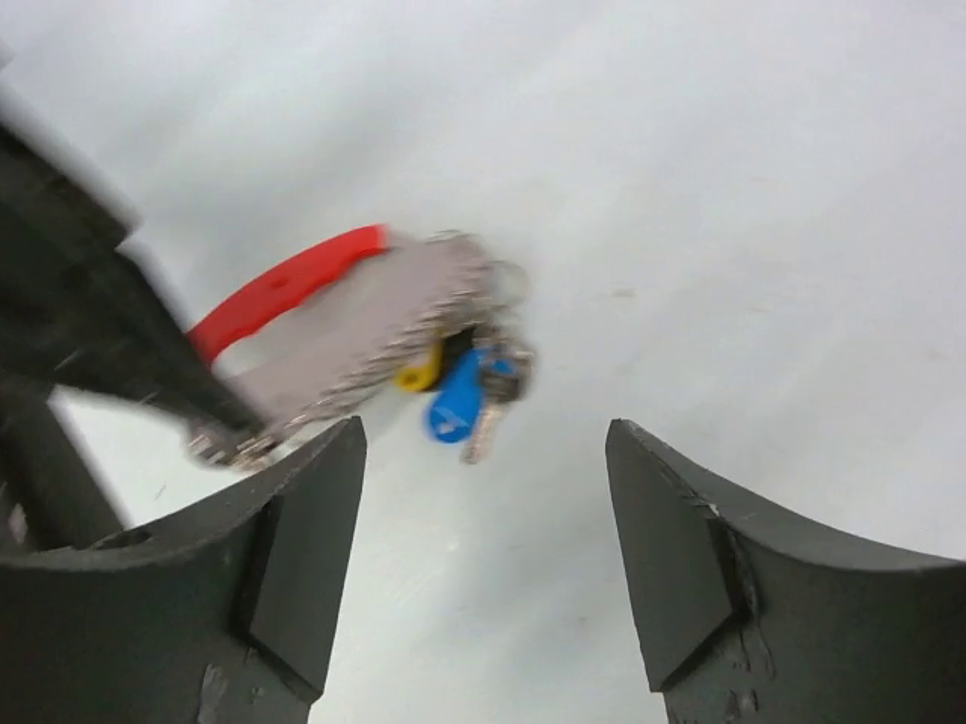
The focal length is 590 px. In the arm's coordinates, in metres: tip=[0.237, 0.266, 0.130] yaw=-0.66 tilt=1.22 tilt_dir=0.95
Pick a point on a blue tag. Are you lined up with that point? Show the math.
Blue tag: pixel (455, 411)
Spot straight below the gripper: (521, 488)
Gap right in the picture ~ -0.027 m
Gap up in the picture ~ 0.033 m
Picture right, in the arm's axes = (cos(yaw), sin(yaw)) = (cos(-0.66), sin(-0.66)) = (0.790, -0.613)
Picture up, in the arm's axes = (-sin(yaw), cos(yaw)) = (0.613, 0.790)
Move = gap right * picture right + gap up * picture up = -0.027 * (0.790, -0.613) + 0.033 * (0.613, 0.790) = (-0.001, 0.043) m
Goal = tip + move = (0.237, 0.266) + (-0.001, 0.043) = (0.236, 0.309) m
Distance to move = sqrt((-0.001)**2 + 0.043**2) = 0.043 m
Lined up (within 0.02 m)? 0.043 >= 0.02, so no
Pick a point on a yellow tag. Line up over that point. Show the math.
Yellow tag: pixel (414, 377)
Spot straight below the gripper: (521, 488)
Gap right in the picture ~ -0.045 m
Gap up in the picture ~ 0.048 m
Picture right, in the arm's axes = (cos(yaw), sin(yaw)) = (cos(-0.66), sin(-0.66)) = (0.790, -0.613)
Picture up, in the arm's axes = (-sin(yaw), cos(yaw)) = (0.613, 0.790)
Move = gap right * picture right + gap up * picture up = -0.045 * (0.790, -0.613) + 0.048 * (0.613, 0.790) = (-0.006, 0.066) m
Goal = tip + move = (0.237, 0.266) + (-0.006, 0.066) = (0.231, 0.332) m
Distance to move = sqrt((-0.006)**2 + 0.066**2) = 0.066 m
Lined up to begin with (within 0.02 m)? 0.066 >= 0.02, so no
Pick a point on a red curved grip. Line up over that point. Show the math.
Red curved grip: pixel (290, 282)
Spot straight below the gripper: (521, 488)
Gap right in the picture ~ -0.099 m
Gap up in the picture ~ 0.090 m
Picture right, in the arm's axes = (cos(yaw), sin(yaw)) = (cos(-0.66), sin(-0.66)) = (0.790, -0.613)
Picture up, in the arm's axes = (-sin(yaw), cos(yaw)) = (0.613, 0.790)
Move = gap right * picture right + gap up * picture up = -0.099 * (0.790, -0.613) + 0.090 * (0.613, 0.790) = (-0.023, 0.132) m
Goal = tip + move = (0.237, 0.266) + (-0.023, 0.132) = (0.214, 0.398) m
Distance to move = sqrt((-0.023)**2 + 0.132**2) = 0.134 m
Lined up to begin with (within 0.02 m)? 0.134 >= 0.02, so no
